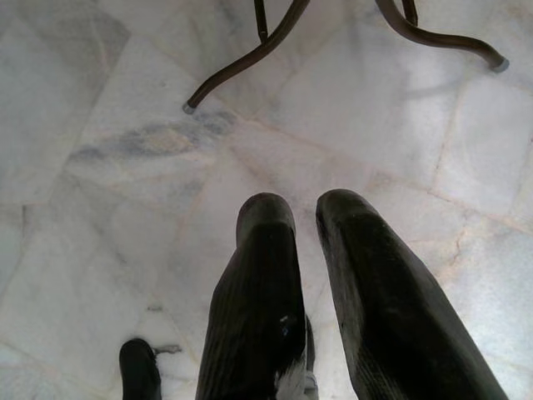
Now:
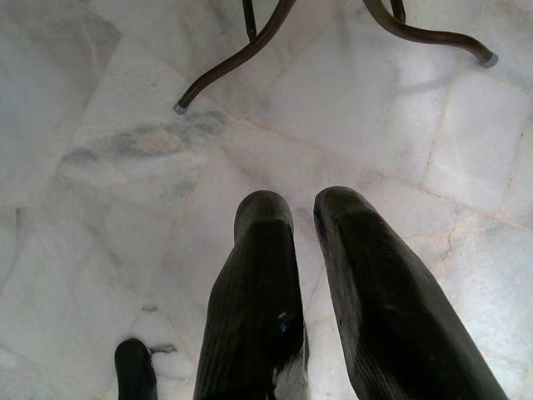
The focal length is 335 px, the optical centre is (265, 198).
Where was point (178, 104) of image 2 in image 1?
[187, 104]
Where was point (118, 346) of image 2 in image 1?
[123, 345]
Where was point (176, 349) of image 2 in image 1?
[181, 350]
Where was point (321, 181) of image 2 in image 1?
[328, 183]
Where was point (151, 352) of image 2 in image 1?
[155, 352]
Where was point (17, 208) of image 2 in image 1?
[24, 205]
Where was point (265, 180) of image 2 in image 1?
[272, 181]
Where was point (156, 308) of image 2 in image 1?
[161, 308]
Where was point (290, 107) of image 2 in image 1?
[299, 109]
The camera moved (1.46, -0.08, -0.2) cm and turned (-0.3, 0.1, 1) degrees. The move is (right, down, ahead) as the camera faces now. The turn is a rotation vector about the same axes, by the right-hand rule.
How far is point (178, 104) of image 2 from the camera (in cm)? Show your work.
In image 1: (187, 104)
Lens distortion: small
Corrected for the turn = (187, 104) rotated by (0.3, -0.1, -1) degrees = (185, 103)
Shift in x = 185 - 178 = 7 px, too small to triangulate
Depth by eye ≈ 70.4 cm
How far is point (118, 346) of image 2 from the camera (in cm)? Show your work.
In image 1: (123, 345)
Lens distortion: small
Corrected for the turn = (123, 345) rotated by (0.3, -0.1, -1) degrees = (125, 345)
Shift in x = 125 - 118 = 7 px, too small to triangulate
Depth by eye ≈ 67.1 cm
